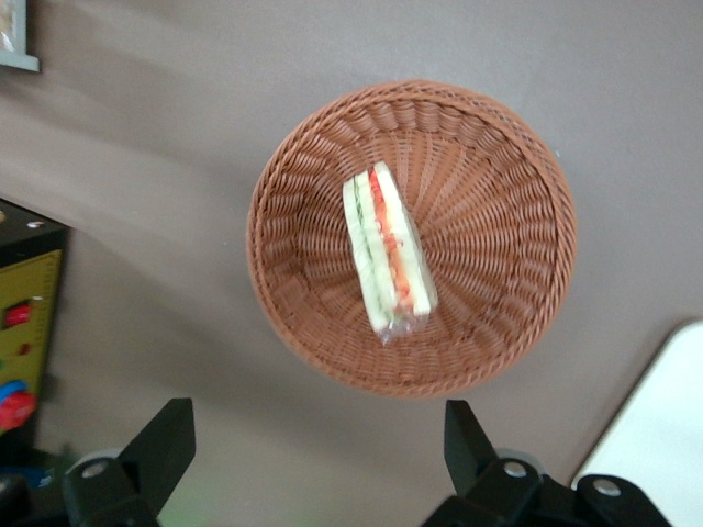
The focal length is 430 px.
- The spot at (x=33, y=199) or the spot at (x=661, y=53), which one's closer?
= spot at (x=661, y=53)
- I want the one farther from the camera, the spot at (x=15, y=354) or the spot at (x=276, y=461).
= spot at (x=276, y=461)
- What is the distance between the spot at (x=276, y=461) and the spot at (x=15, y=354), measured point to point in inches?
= 12.6
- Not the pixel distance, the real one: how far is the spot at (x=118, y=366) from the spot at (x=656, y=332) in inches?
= 24.1
